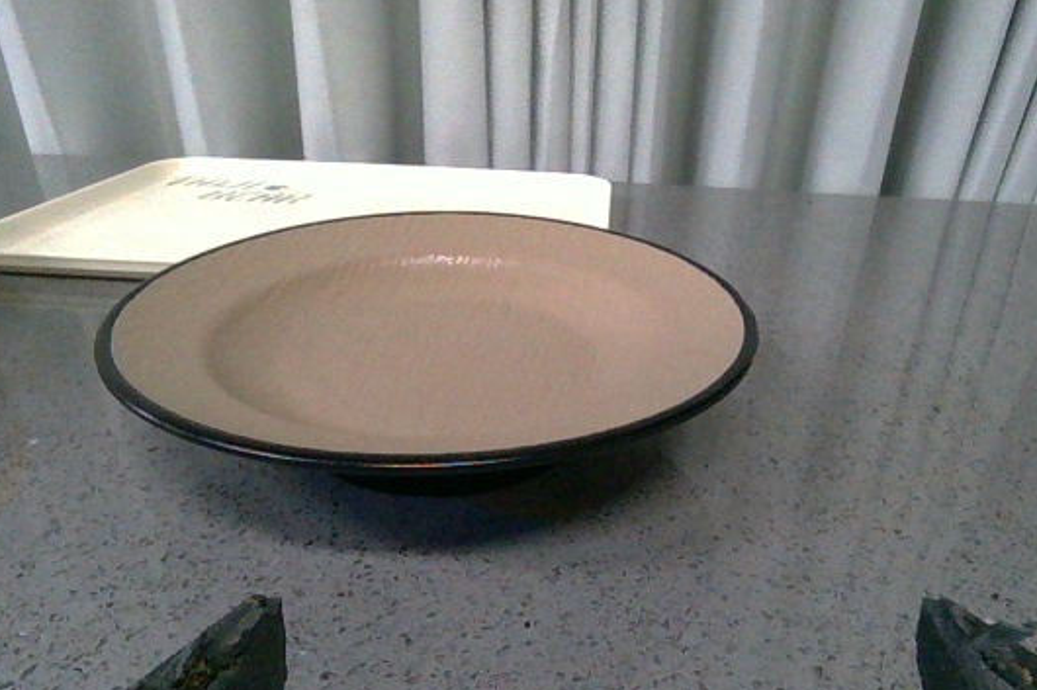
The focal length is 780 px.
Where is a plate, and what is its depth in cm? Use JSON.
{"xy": [445, 343], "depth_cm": 31.8}
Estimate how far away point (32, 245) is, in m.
0.482
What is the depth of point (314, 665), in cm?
19.2
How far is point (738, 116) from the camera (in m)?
0.645
